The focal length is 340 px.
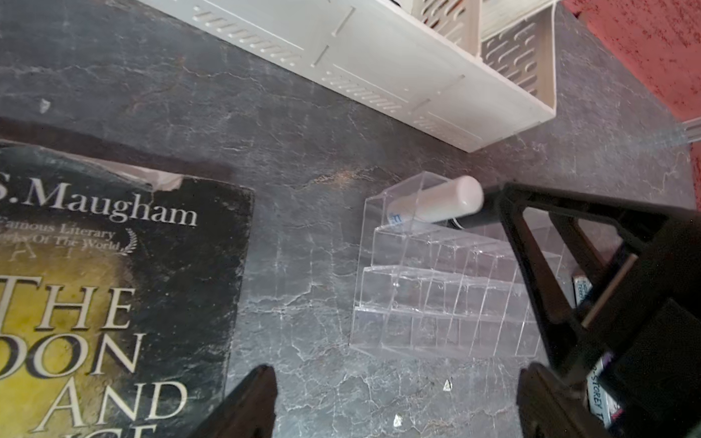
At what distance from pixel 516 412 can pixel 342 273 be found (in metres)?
0.20

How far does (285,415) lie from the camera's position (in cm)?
20.9

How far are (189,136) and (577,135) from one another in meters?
0.43

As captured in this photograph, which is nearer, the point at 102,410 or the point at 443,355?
the point at 102,410

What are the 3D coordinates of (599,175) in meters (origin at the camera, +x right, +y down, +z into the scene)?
(0.334, -0.054, 0.407)

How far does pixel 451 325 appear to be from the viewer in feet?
0.88

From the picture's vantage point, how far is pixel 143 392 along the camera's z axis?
0.17 m

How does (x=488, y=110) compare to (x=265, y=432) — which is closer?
(x=265, y=432)

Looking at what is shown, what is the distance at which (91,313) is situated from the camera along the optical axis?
0.531ft

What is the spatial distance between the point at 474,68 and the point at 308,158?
0.12 m

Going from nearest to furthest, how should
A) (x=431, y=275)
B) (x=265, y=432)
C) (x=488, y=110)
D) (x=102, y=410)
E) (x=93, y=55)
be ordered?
1. (x=265, y=432)
2. (x=102, y=410)
3. (x=93, y=55)
4. (x=488, y=110)
5. (x=431, y=275)

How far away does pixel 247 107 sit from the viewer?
0.717 ft

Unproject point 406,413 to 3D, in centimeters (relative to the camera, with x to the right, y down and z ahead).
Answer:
(4.1, 12.6, 24.2)

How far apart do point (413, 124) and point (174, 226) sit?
180 mm

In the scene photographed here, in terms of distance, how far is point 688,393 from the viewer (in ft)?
0.25

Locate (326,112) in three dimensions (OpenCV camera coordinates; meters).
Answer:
(-0.016, -0.072, 0.242)

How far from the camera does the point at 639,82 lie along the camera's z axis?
1.673 feet

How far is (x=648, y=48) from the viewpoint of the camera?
1.603 feet

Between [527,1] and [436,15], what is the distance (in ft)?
0.22

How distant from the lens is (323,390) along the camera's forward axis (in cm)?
21.9

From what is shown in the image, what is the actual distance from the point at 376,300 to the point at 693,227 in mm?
181

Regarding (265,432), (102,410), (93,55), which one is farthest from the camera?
(93,55)

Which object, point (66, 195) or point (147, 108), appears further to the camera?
point (147, 108)
